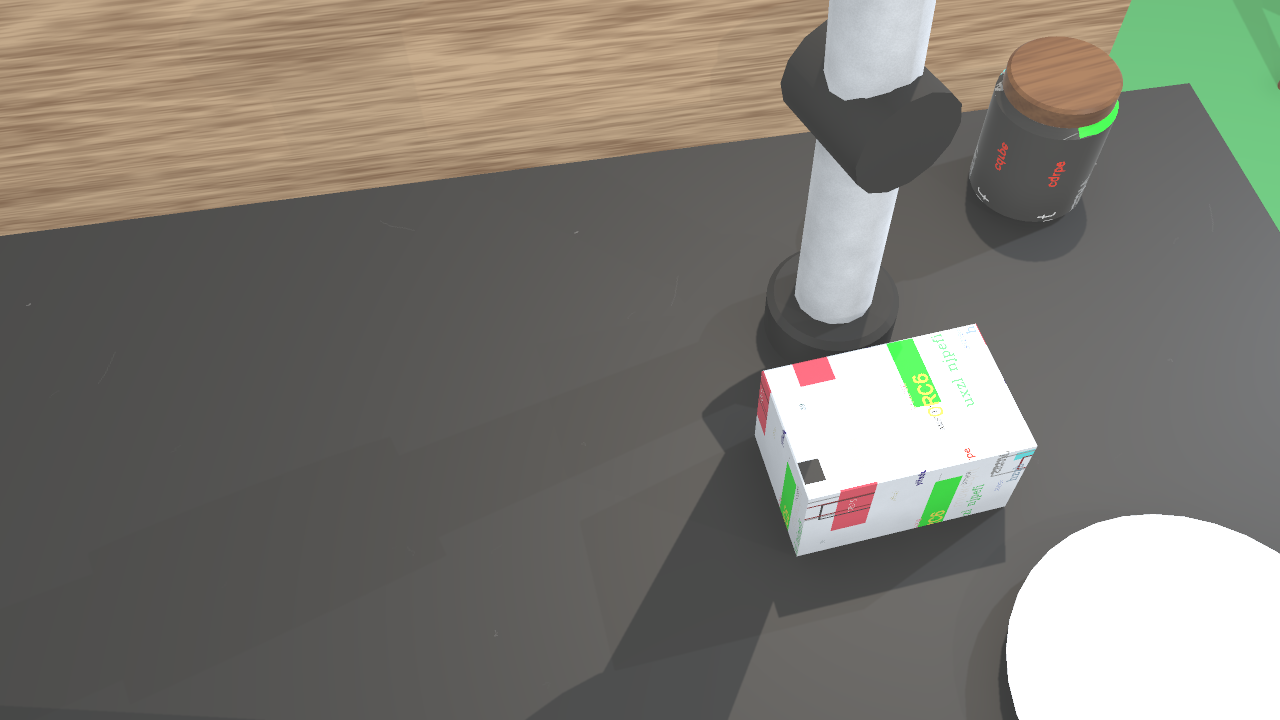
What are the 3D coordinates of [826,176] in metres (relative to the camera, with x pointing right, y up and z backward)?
(0.095, 0.094, -0.576)

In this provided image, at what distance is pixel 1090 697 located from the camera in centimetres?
57.3

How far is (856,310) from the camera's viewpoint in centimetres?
66.2

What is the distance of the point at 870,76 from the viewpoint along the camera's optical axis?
50.8cm

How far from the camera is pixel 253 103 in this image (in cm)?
86.1

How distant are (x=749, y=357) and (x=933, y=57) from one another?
376 mm

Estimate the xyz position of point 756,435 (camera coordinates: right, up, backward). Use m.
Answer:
(0.068, -0.044, -0.662)

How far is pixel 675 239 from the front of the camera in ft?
2.470

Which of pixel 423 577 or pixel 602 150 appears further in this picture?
pixel 602 150

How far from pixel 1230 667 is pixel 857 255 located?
0.937 ft

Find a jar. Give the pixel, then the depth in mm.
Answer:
(1045, 128), 683 mm

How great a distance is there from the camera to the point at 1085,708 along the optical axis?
1.869 feet

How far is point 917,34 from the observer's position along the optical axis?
49.2 cm

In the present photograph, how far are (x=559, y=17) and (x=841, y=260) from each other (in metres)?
0.341

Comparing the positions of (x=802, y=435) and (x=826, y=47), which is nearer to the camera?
(x=826, y=47)

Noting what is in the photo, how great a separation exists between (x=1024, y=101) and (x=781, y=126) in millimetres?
310

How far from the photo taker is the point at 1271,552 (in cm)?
60.0

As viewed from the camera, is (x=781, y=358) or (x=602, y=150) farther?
(x=602, y=150)
